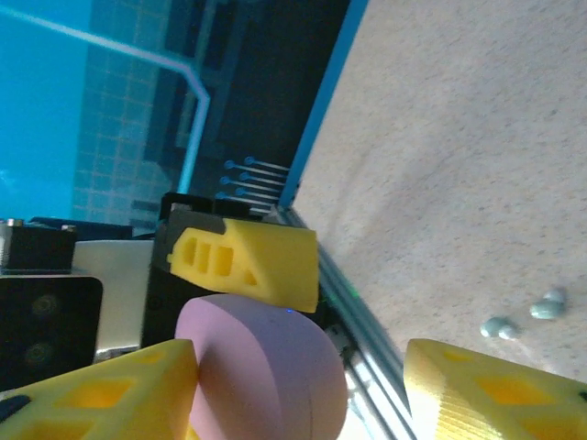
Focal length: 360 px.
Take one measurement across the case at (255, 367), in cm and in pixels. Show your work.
True span ≈ 3.8 cm
Endpoints: (199, 367), (342, 367)
Span in pixels = 342 − 199 = 143 px
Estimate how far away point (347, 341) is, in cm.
51.7
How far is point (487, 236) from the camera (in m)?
0.355
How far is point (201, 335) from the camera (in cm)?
9.9
